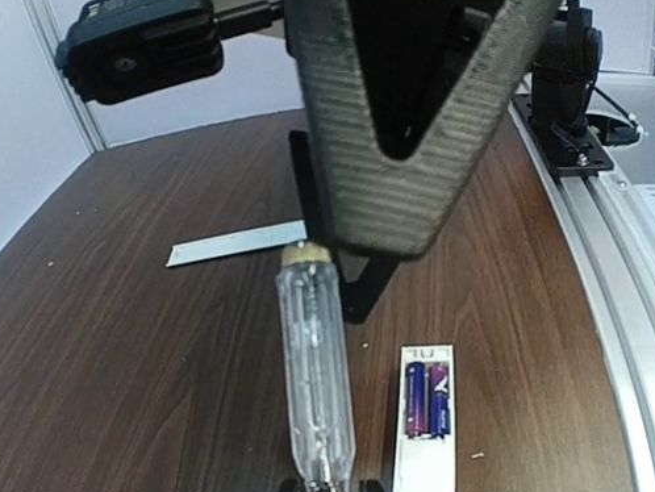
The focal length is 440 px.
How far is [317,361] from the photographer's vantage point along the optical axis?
0.316 feet

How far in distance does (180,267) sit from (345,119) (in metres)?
0.35

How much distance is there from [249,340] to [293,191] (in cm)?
19.2

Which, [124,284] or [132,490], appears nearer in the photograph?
[132,490]

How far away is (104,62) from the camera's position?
0.12 meters

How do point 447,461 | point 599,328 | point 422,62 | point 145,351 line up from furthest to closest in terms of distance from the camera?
1. point 145,351
2. point 599,328
3. point 447,461
4. point 422,62

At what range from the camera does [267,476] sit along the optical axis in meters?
0.22

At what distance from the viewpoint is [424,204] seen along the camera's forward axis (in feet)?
0.22

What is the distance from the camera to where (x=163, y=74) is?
0.13m

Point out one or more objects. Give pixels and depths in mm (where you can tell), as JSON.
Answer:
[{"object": "thin flat white cover strip", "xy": [238, 245], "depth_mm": 394}, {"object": "clear-handled screwdriver", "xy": [316, 361]}]

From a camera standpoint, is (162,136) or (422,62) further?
(162,136)

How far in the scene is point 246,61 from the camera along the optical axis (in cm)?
65.7

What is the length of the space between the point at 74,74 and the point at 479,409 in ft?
0.81

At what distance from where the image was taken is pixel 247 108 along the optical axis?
704mm

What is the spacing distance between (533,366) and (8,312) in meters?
0.51

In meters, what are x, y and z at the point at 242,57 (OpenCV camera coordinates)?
(-0.134, -0.301, 0.653)

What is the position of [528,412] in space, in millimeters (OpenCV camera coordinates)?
(113, 92, 218)

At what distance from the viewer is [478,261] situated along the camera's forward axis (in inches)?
12.60
